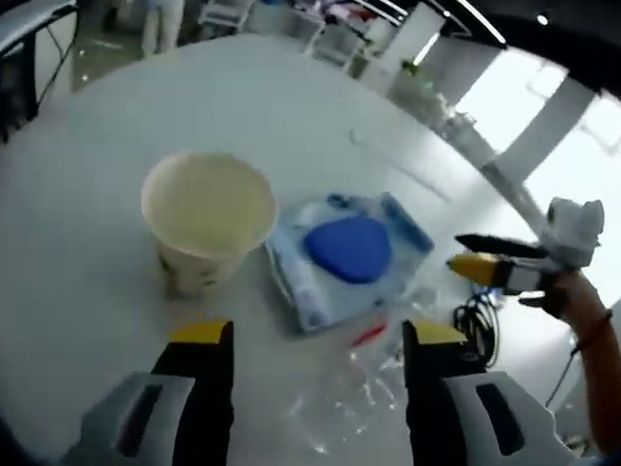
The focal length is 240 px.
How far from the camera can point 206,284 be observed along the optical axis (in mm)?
130

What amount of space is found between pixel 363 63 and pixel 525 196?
2432mm

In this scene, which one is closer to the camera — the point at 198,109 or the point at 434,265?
the point at 198,109

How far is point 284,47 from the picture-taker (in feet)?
2.38

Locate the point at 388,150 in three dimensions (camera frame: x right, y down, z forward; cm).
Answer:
(16.6, -17.4, 48.0)

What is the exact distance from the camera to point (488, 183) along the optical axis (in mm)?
1048

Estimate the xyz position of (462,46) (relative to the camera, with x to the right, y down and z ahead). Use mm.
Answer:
(3214, -3909, 3247)

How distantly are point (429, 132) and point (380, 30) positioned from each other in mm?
5139

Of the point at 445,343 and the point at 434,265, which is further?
the point at 434,265

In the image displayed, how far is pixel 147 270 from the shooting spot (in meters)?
0.14

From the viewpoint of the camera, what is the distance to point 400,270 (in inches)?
9.98

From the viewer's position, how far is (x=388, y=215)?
11.83 inches

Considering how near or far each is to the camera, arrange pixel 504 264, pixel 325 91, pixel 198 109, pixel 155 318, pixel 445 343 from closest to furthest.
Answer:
pixel 445 343, pixel 155 318, pixel 504 264, pixel 198 109, pixel 325 91

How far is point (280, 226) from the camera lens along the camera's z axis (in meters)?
0.21

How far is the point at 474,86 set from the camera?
2.92 meters

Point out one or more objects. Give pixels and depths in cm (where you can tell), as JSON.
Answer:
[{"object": "blue oval label", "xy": [348, 251], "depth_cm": 23.0}, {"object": "crumpled clear plastic bottle", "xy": [343, 396]}, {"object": "cream paper cup", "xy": [208, 216]}, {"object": "large white round table", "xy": [78, 215]}]

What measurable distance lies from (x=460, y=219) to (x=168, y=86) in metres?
0.62

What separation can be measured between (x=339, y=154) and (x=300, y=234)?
0.20m
